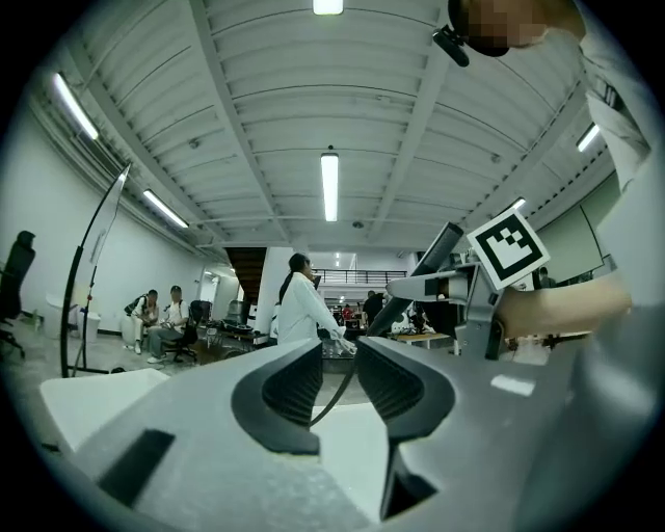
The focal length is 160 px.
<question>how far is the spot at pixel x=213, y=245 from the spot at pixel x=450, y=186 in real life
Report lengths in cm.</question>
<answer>516.6cm</answer>
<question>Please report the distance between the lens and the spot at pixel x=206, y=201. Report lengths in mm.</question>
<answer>2297mm</answer>
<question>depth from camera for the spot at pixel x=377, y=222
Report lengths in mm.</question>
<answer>2854mm</answer>
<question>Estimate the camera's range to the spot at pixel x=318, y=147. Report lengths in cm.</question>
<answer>158.4cm</answer>
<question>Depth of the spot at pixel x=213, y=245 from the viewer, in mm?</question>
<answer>3395mm</answer>
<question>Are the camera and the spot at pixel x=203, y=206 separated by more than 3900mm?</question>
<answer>No</answer>
